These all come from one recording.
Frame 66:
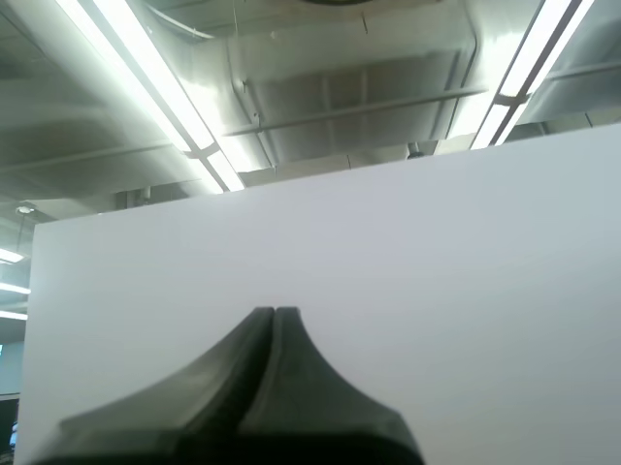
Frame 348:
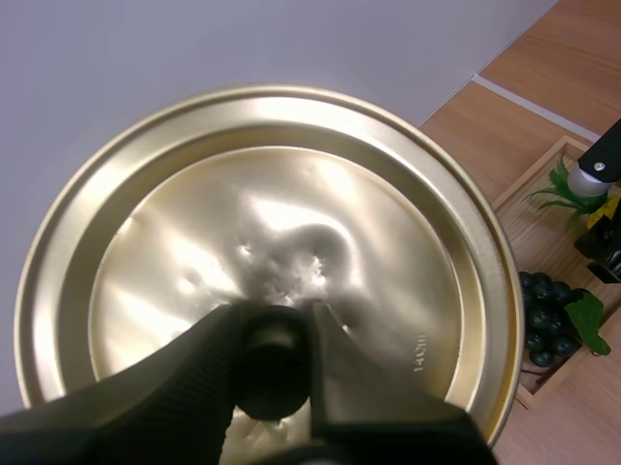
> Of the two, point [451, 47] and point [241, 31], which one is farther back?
Point [451, 47], it's more distant.
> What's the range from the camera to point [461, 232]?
15 cm from the camera.
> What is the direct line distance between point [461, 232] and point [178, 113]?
It's about 12 cm.
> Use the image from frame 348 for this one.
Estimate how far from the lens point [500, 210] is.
The camera is 43 cm from point [500, 210].
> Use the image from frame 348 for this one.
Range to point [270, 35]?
Its depth is about 28 cm.
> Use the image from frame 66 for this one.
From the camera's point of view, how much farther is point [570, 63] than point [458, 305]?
154 cm, approximately.
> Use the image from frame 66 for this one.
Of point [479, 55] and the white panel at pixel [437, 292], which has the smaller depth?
The white panel at pixel [437, 292] is closer.
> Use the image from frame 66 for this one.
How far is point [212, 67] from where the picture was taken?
Roughly 203 cm.
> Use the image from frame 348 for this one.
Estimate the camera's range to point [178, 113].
15 cm or so.
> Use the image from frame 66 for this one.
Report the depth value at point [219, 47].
The depth is 206 cm.
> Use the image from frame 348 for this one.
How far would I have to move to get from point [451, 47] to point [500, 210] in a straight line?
Looks like 21 cm.
